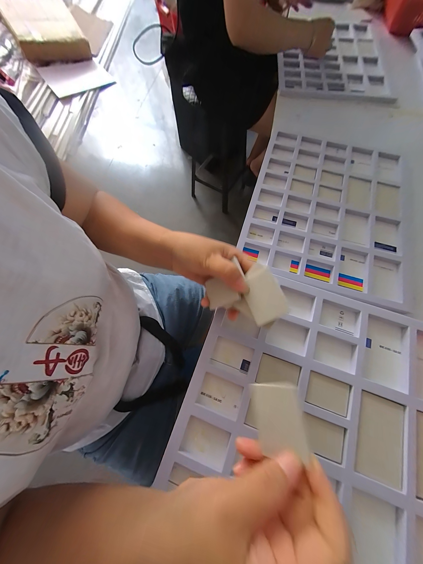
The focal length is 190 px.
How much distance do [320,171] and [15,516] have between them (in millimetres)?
749

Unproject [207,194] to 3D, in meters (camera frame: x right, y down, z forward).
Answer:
(-0.029, -0.600, 1.335)

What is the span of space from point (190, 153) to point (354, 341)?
1731 mm

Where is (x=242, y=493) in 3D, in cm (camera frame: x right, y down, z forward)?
(2.0, 13.8, 12.7)

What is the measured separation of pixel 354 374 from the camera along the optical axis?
0.840ft

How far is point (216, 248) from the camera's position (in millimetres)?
234

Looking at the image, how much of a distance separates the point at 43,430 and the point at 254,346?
0.230 meters

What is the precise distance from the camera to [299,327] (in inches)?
10.97

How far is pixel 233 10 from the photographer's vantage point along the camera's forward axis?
19.03 inches

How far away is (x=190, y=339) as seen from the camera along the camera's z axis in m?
0.468

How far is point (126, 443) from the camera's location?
0.356 metres

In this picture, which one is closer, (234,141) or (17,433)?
(17,433)

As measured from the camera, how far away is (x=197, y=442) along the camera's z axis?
0.805 feet

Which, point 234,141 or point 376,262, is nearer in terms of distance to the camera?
point 376,262

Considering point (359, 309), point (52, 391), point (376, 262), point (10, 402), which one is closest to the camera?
point (10, 402)

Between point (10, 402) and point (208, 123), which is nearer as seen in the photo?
point (10, 402)

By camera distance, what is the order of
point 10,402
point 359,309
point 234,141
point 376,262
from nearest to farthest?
point 10,402, point 359,309, point 376,262, point 234,141

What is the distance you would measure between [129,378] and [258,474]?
0.240 metres

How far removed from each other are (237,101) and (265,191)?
0.659 metres

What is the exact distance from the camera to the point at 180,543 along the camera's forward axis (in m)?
0.122

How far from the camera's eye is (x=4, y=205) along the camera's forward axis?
0.479 ft

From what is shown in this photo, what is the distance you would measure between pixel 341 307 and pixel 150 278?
388mm

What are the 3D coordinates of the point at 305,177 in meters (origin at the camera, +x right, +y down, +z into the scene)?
(0.228, -0.254, 0.475)
